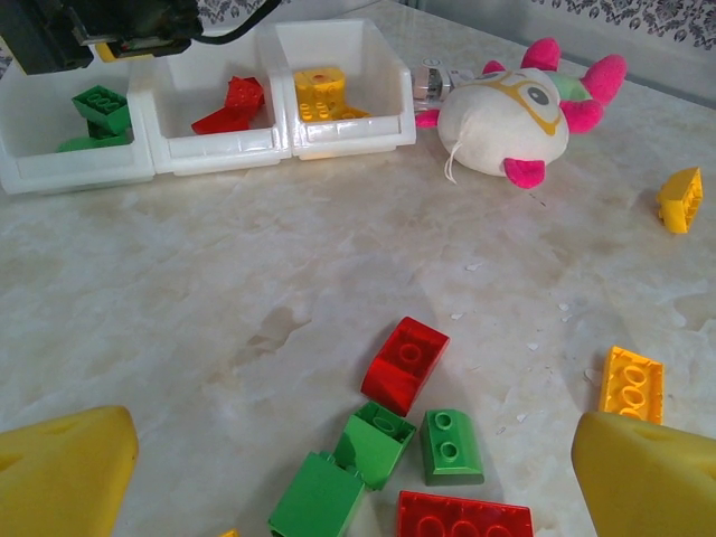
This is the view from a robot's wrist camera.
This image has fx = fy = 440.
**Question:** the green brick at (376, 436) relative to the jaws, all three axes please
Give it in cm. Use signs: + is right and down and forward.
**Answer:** 1.2, 10.5, 9.8

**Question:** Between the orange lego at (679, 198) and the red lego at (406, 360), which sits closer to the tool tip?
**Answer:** red lego

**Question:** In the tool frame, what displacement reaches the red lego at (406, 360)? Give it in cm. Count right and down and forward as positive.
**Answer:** 3.2, 9.5, 14.9

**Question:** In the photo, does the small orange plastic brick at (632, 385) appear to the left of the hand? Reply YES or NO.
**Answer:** NO

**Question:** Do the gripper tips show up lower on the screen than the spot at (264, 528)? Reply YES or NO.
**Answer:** NO

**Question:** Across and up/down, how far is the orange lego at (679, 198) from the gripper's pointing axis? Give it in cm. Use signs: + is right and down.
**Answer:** 27.0, 3.1

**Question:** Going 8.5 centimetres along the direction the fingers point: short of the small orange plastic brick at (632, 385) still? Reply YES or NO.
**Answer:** YES

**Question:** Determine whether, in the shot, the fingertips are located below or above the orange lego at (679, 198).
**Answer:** below

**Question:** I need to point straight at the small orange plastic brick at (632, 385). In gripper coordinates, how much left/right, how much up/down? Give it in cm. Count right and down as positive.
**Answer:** 17.3, 11.0

